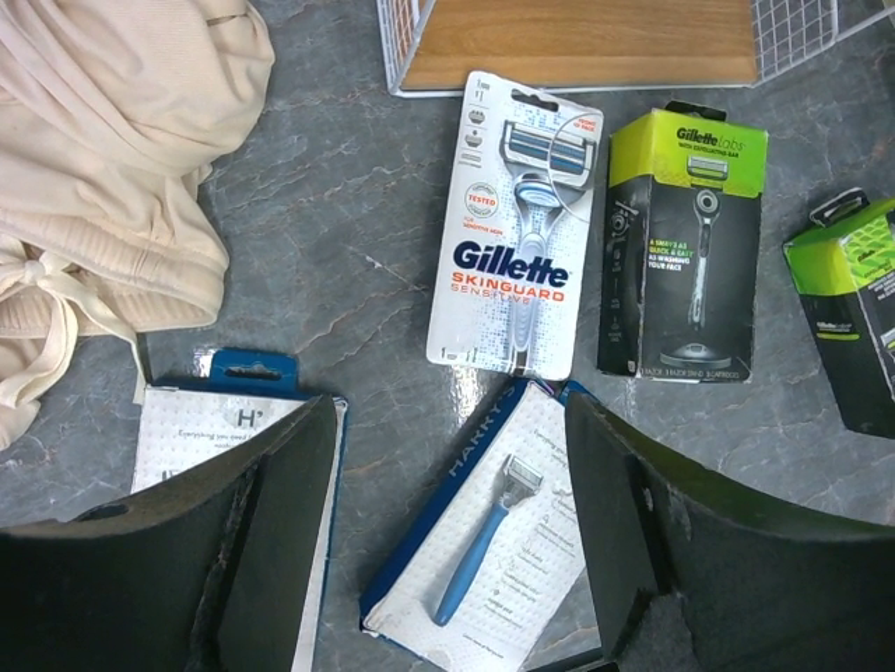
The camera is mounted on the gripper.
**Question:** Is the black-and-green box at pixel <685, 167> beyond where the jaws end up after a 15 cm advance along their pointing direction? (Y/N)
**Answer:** Y

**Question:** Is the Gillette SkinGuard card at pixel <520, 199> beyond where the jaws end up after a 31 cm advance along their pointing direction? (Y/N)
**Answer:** N

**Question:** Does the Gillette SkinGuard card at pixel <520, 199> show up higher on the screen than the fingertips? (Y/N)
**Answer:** Y

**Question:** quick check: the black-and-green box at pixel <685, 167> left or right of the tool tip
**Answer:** right

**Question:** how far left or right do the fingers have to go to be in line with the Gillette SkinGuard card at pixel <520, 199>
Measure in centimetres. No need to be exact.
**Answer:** 5 cm to the right

